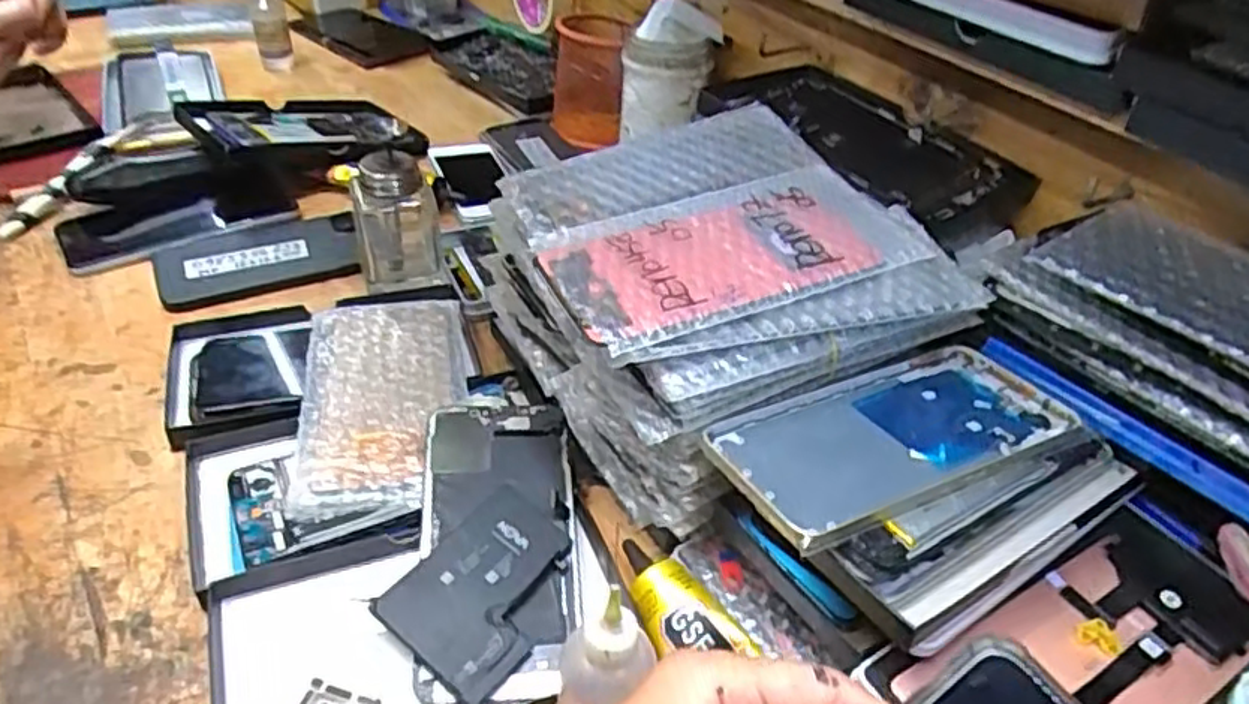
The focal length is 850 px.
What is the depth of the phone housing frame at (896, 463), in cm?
38.6
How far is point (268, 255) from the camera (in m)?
0.616
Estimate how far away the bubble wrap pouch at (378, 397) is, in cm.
49.1
